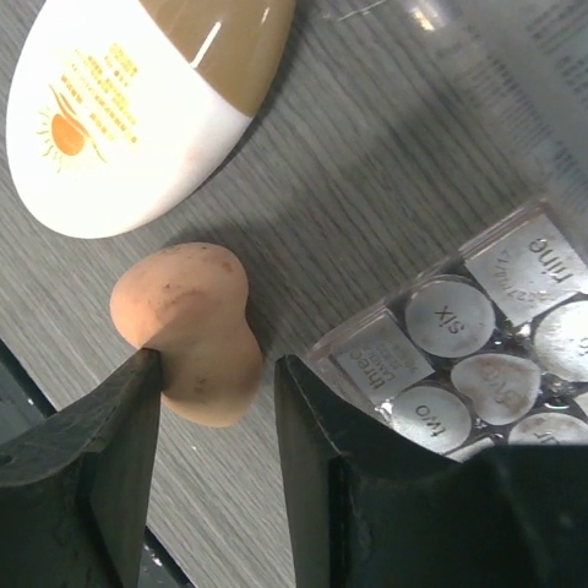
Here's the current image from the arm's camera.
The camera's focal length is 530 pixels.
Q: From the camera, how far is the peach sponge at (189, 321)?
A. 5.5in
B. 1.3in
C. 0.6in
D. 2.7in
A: A
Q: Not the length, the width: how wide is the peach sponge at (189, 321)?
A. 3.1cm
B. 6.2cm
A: A
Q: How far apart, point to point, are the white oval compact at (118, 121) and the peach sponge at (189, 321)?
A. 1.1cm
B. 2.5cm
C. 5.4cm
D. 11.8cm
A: C
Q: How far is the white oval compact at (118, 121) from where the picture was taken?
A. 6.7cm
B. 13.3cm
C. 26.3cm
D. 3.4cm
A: B
